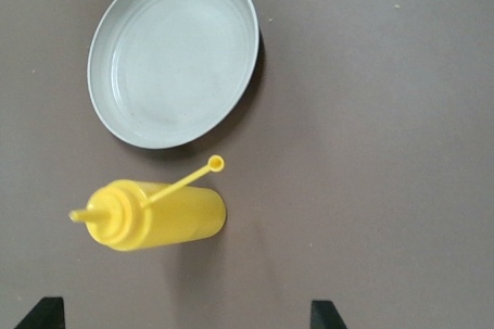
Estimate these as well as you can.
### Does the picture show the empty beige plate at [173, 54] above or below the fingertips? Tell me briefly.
In the picture, the empty beige plate at [173, 54] is above the fingertips.

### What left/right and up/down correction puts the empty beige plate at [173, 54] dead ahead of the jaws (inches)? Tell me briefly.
Adjust 1.4 in left and 5.3 in up.

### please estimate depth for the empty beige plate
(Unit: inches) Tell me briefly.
About 17.6 in.

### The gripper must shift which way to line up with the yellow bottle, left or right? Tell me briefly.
Going by the photo, left.

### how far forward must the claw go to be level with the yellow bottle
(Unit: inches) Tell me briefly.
About 5.0 in along the axis.

